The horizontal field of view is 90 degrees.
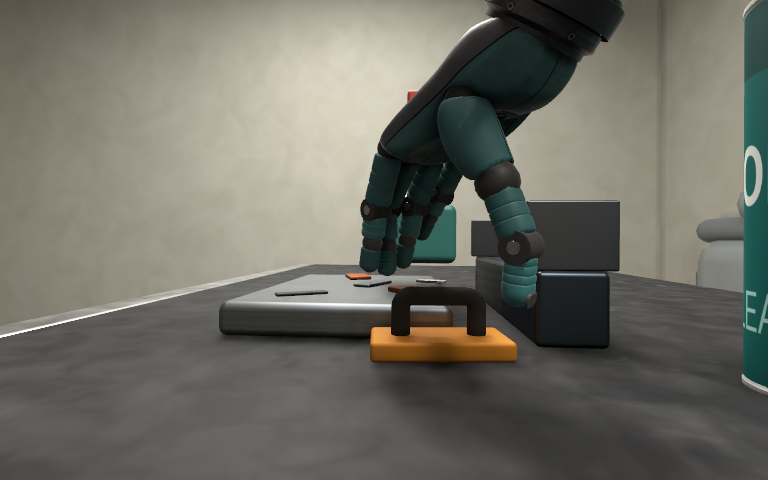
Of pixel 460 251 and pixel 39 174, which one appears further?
pixel 39 174

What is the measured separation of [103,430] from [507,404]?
0.186 meters

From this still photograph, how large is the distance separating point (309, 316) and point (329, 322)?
0.018 m

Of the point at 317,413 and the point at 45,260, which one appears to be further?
the point at 45,260

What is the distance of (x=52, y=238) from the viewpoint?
372.8 cm

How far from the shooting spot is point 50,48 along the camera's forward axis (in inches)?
147.09

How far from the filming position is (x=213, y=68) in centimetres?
361.2

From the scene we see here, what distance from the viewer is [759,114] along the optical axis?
214 millimetres

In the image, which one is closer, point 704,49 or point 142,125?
point 704,49

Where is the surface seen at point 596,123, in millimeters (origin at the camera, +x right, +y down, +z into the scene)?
(1837, -1007, 3351)

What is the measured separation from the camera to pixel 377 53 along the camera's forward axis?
349.7 centimetres

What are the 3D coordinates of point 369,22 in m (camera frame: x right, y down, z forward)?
(-0.131, -1.966, 3.503)

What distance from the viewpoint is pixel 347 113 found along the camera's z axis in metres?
3.516

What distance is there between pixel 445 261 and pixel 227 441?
0.267 metres

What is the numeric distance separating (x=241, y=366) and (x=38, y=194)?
479.1 centimetres

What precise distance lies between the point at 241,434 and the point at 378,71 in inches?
145.53

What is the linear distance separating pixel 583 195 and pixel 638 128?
73.1 centimetres

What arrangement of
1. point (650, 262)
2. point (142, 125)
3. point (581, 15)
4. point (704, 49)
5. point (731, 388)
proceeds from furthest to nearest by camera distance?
point (142, 125) > point (650, 262) > point (704, 49) > point (731, 388) > point (581, 15)

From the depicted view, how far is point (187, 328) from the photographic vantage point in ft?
1.180

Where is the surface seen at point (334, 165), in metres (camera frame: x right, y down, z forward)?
(-0.450, -0.677, 3.523)

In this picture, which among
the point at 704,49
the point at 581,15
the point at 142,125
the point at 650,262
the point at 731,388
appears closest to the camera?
the point at 581,15

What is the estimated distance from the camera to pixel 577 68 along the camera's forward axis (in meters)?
3.364

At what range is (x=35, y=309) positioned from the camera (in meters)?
3.739
